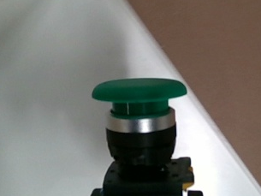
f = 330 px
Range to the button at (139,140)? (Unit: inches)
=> Roughly 5 in from the viewpoint.
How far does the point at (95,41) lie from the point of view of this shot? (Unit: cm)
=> 23 cm.
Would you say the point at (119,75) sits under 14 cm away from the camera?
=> nope
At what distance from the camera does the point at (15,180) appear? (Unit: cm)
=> Roughly 23 cm.
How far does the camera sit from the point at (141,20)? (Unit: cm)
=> Maybe 25 cm.
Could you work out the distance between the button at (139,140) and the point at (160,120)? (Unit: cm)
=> Just about 1 cm.
